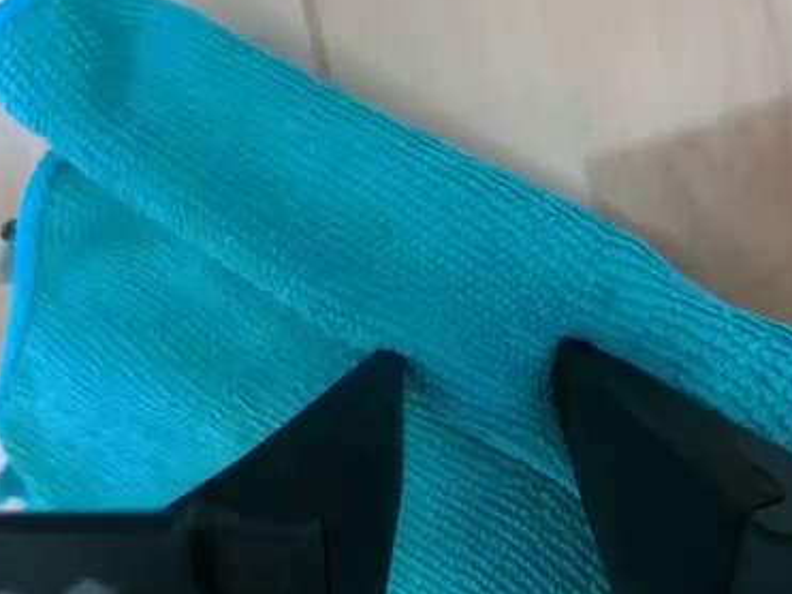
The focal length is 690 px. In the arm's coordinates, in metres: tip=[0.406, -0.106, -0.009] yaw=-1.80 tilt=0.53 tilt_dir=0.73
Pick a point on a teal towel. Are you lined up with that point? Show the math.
Teal towel: pixel (370, 270)
Going straight down, the gripper lands at: (479, 375)
Offset right in the picture ~ -0.013 m
Offset up in the picture ~ 0.016 m
Picture right, in the arm's axes = (cos(yaw), sin(yaw)) = (cos(-1.80), sin(-1.80)) = (-0.227, -0.974)
Picture up, in the arm's axes = (-sin(yaw), cos(yaw)) = (0.974, -0.227)
Move = offset right * picture right + offset up * picture up = -0.013 * (-0.227, -0.974) + 0.016 * (0.974, -0.227) = (0.019, 0.009) m
New position = tip + move = (0.406, -0.106) + (0.019, 0.009) = (0.425, -0.097) m
Length of the move = sqrt(0.019**2 + 0.009**2) = 0.021 m
Lined up (within 0.02 m)? 0.021 >= 0.02, so no
